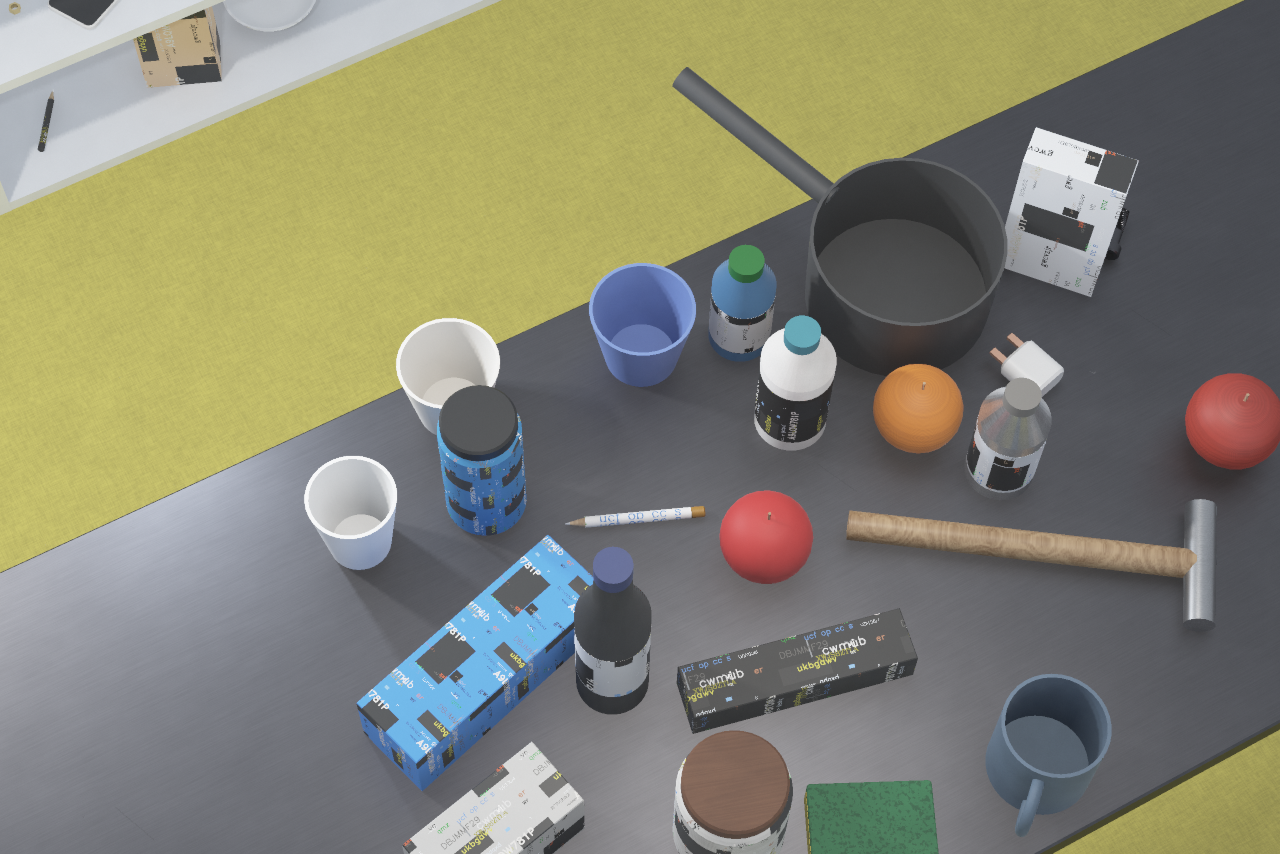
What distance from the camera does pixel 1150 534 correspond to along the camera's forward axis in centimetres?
205.3

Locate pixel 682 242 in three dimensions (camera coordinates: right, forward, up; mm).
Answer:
(55, 3105, 237)

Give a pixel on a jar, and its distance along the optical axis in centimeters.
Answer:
(482,460), 192.0 centimeters

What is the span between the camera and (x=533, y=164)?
315.8cm

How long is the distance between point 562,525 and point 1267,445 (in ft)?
1.96

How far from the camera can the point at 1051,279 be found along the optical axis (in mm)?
2160

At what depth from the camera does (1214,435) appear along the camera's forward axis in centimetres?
203.1

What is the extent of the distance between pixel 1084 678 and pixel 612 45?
4.930 ft

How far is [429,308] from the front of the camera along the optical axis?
10.025 ft

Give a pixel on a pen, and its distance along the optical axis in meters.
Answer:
(639, 517), 2.045 meters

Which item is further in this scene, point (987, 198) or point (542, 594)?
point (987, 198)

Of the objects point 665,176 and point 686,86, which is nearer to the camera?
point 686,86

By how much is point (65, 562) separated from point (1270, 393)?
40.38 inches

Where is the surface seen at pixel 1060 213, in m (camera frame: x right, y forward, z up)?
(0.360, 2.069, 0.183)

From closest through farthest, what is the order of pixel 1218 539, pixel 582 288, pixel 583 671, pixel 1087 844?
pixel 583 671
pixel 1218 539
pixel 1087 844
pixel 582 288

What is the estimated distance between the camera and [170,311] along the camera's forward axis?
3049 mm

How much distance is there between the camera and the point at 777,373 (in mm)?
1990

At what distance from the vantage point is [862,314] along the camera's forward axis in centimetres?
204.1

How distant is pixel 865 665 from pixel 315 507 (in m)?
0.47
